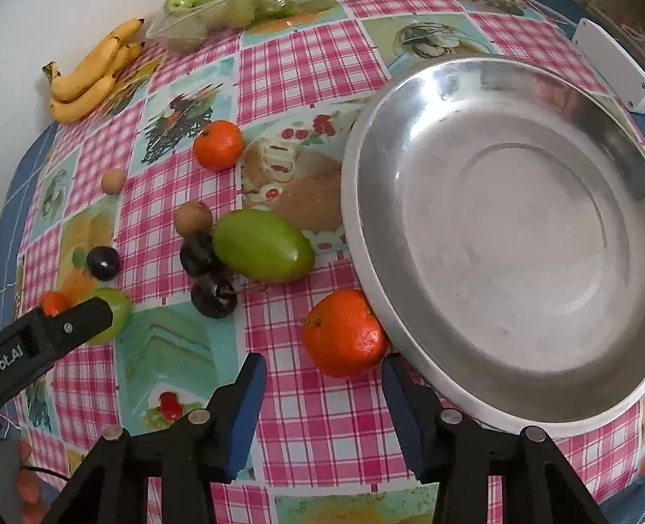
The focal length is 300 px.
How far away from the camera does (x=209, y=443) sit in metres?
0.065

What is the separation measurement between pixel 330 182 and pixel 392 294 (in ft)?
0.294

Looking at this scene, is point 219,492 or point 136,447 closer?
point 136,447

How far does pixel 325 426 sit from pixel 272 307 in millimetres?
73

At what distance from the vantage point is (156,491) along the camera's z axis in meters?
0.143

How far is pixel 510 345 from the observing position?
0.432 ft

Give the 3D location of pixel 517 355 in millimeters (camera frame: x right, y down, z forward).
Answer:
(105, 48, 129)

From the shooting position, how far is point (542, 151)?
157mm

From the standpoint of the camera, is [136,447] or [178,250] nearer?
[136,447]

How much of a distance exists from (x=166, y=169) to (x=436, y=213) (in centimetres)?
21.4

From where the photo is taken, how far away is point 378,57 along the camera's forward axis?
20.9 centimetres

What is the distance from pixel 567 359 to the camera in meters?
0.119

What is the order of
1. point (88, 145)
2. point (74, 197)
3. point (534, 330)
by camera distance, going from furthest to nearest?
point (88, 145)
point (74, 197)
point (534, 330)

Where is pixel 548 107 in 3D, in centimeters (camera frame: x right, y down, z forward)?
(17.1, -12.3, 15.4)

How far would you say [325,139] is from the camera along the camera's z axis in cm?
19.3

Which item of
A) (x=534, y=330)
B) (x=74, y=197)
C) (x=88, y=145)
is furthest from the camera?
(x=88, y=145)

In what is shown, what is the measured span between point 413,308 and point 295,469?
110 mm

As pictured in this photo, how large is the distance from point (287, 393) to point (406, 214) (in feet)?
0.394

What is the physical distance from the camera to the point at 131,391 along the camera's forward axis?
0.564 feet

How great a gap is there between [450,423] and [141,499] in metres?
0.087

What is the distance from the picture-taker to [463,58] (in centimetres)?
15.2

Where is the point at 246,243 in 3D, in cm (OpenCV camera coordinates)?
(-3.9, -1.0, 14.8)
